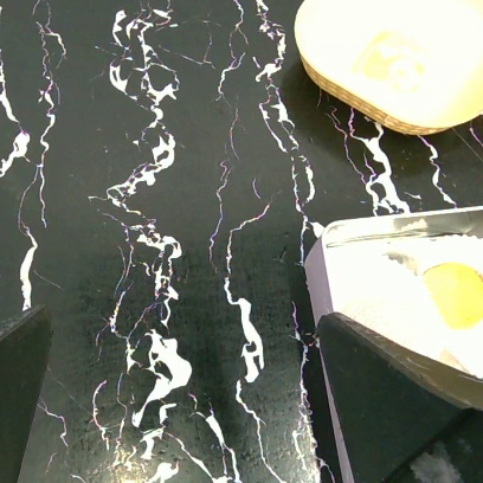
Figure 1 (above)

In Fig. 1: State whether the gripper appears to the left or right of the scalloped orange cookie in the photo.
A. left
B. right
A. left
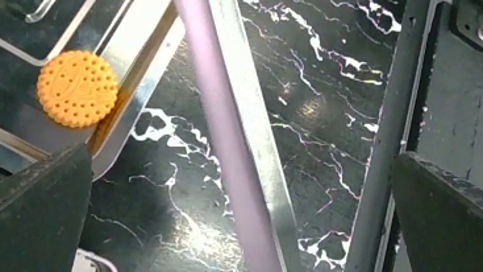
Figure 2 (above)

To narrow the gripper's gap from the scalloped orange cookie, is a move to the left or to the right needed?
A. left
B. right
A. left
